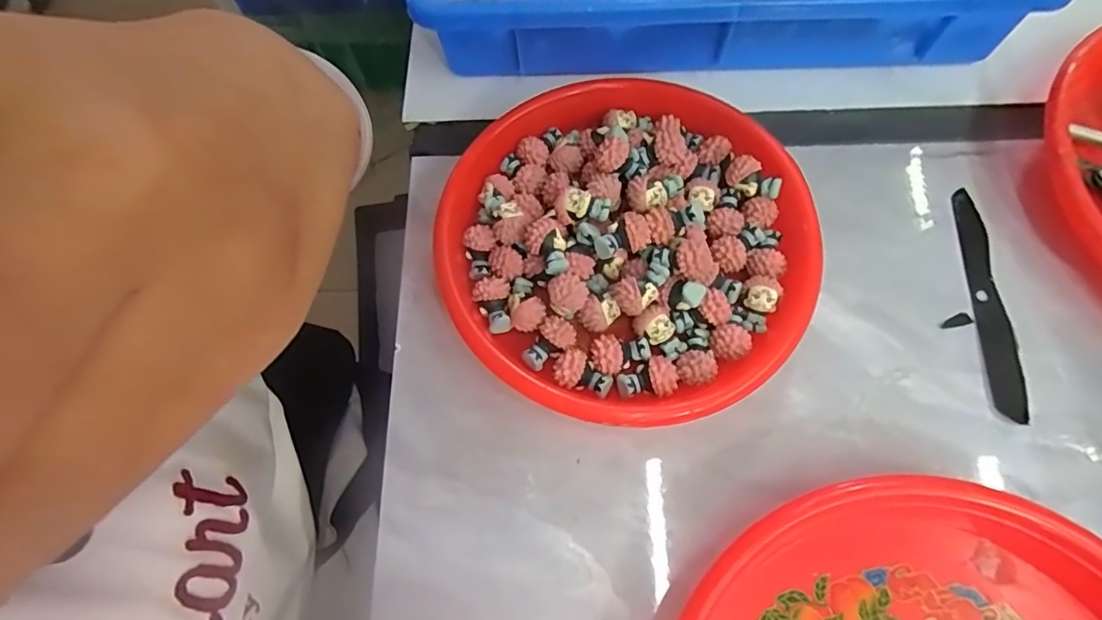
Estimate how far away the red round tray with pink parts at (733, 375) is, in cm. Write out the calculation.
Opposite edges: (434, 252), (822, 252)
Actual size ≈ 21.1 cm
Apparent size = 822 − 434 = 388 px
Focal length ≈ 550 px
Distance from the camera = focal length × actual size / apparent size = 550 × 21.1 / 388 = 29.9 cm
